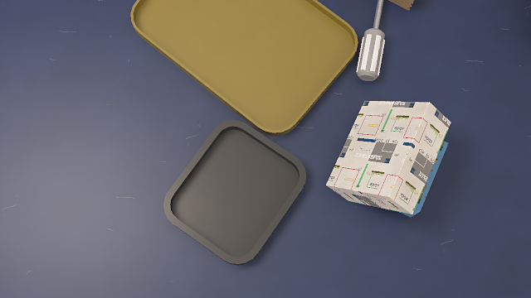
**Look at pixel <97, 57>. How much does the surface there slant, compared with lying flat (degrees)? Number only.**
0

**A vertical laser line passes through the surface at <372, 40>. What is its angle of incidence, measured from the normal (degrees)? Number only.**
8

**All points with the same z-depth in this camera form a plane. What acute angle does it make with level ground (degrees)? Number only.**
14

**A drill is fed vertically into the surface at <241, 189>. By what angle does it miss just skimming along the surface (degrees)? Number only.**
90

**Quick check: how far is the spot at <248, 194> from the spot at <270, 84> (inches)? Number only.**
5.3

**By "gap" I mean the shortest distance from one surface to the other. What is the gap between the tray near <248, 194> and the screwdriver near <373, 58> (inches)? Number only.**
4.9

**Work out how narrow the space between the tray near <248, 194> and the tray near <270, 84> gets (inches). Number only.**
0.2

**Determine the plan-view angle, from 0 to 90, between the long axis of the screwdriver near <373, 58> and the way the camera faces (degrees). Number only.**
13

